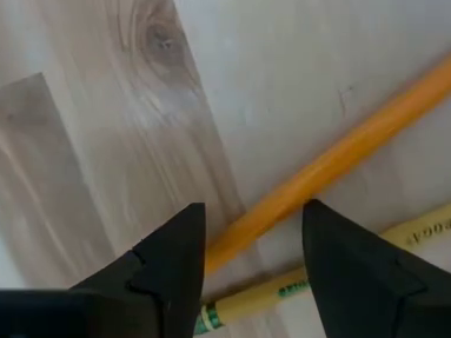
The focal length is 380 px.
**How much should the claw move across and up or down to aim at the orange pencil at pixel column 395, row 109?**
Shift 3.4 cm right and 3.3 cm up.

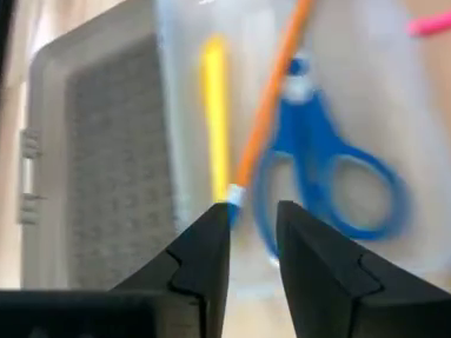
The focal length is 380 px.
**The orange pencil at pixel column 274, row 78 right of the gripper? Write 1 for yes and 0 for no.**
1

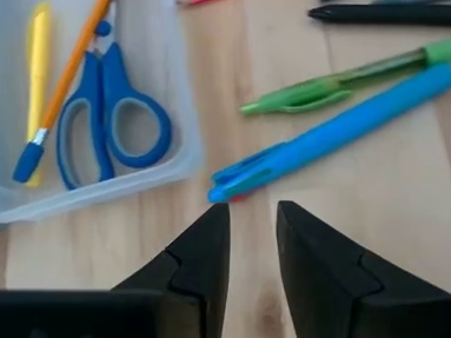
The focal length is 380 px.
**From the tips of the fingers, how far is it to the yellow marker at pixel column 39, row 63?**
Close to 22.2 cm.

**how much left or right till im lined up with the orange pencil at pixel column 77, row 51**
Approximately 10.6 cm left.

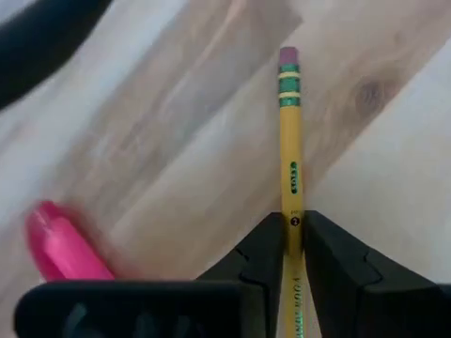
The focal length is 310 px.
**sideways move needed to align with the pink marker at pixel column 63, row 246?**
Around 8.0 cm left.

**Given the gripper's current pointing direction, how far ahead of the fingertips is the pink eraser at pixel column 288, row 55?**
That'd be 1.8 cm.

